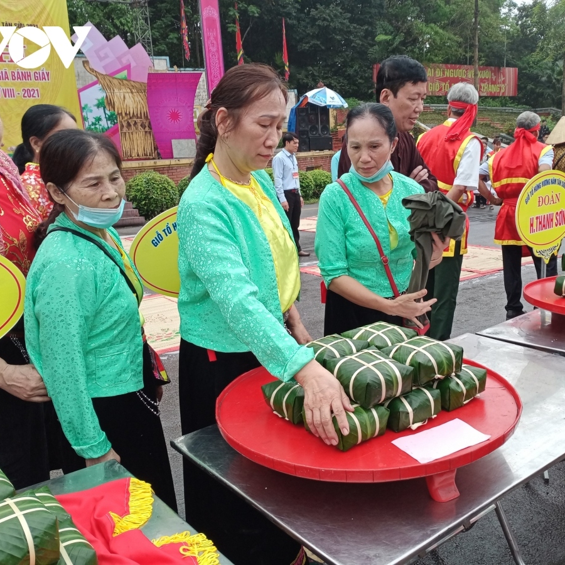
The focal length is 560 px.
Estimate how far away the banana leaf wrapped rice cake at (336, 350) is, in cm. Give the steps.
Edges: (317, 362), (366, 340)
True size ≈ 14.6 cm
Size in pixels = √((366 - 317)² + (362 - 340)²) = 54 px
Depth = focal length × true size / size in pixels = 560 × 14.6 / 54 = 151.4 cm
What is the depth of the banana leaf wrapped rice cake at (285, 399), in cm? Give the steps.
Edges: (292, 381), (292, 423)
True size ≈ 10.8 cm
Size in pixels = 423 - 381 = 42 px
Depth = focal length × true size / size in pixels = 560 × 10.8 / 42 = 144.0 cm
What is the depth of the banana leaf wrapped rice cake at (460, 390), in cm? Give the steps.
Edges: (440, 400), (486, 370)
True size ≈ 14.5 cm
Size in pixels = √((486 - 440)² + (400 - 370)²) = 55 px
Depth = focal length × true size / size in pixels = 560 × 14.5 / 55 = 147.6 cm
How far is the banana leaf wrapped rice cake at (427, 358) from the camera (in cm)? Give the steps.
Edges: (380, 349), (462, 363)
True size ≈ 21.8 cm
Size in pixels = √((462 - 380)² + (363 - 349)²) = 83 px
Depth = focal length × true size / size in pixels = 560 × 21.8 / 83 = 147.1 cm
